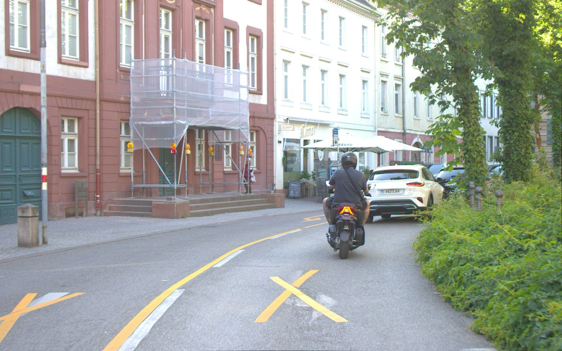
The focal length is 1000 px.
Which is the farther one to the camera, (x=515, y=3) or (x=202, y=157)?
(x=202, y=157)

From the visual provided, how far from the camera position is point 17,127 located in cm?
2754

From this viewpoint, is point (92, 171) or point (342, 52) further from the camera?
point (342, 52)

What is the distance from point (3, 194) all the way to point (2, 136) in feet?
5.02

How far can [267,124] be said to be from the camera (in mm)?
42550

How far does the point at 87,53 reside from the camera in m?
30.6

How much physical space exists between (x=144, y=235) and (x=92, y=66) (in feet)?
28.7

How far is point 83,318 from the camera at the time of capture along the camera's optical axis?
10.1m

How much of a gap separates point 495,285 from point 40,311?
4762 mm

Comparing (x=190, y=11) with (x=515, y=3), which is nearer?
(x=515, y=3)

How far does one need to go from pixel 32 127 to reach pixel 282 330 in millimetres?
20606

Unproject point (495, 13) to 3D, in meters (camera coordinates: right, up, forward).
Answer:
(5.32, 3.87, 24.68)

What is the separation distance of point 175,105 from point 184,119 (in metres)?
1.74

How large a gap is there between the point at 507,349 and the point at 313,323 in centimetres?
216

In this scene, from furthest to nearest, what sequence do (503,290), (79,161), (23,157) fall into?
1. (79,161)
2. (23,157)
3. (503,290)

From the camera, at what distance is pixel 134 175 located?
3238cm

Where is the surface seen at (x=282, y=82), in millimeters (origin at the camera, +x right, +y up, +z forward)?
(147, 3911, 44242)

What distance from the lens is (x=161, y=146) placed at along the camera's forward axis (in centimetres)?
3374

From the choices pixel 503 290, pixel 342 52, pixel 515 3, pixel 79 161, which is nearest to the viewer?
pixel 503 290

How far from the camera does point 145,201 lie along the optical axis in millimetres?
31393

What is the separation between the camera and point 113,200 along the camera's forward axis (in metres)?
31.2

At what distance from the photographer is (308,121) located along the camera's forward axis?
152ft

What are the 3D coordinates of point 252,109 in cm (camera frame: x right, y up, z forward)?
(-96, 225, 3643)
